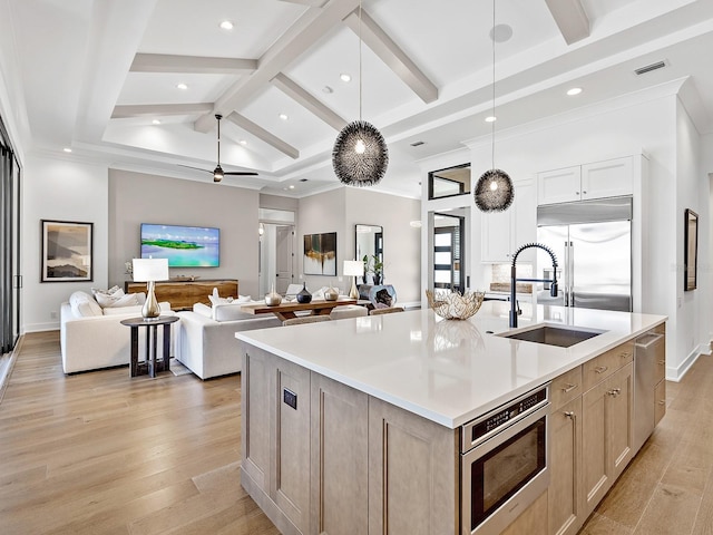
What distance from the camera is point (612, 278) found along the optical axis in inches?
166

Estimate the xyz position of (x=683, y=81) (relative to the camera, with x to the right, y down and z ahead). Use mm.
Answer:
(3372, -1913, 3910)

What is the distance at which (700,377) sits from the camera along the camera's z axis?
13.9ft

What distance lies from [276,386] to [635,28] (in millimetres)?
4005

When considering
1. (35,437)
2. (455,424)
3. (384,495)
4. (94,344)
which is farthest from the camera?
(94,344)

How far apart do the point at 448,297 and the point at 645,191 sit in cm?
319

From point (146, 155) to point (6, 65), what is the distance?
333 centimetres

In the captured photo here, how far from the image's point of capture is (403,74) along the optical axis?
14.5 ft

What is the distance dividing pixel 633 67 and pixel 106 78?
5.48 m

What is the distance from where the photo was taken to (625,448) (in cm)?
217

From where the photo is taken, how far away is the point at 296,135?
6875mm

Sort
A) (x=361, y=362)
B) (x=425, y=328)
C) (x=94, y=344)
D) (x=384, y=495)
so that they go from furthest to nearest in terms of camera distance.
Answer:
(x=94, y=344) → (x=425, y=328) → (x=361, y=362) → (x=384, y=495)

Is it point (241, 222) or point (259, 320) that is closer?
point (259, 320)

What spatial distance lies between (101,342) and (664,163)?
668cm

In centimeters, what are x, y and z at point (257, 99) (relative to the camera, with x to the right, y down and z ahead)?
(-158, -268, 606)

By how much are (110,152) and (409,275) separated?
23.7ft

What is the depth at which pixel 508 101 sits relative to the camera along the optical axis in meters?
4.45

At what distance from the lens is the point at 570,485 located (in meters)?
1.62

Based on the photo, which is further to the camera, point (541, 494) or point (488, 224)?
point (488, 224)

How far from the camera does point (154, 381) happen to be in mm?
4043

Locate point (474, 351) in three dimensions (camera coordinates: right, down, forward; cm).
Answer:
(54, 38, 173)

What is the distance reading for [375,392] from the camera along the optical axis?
1.24 m

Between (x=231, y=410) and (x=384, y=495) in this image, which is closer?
(x=384, y=495)
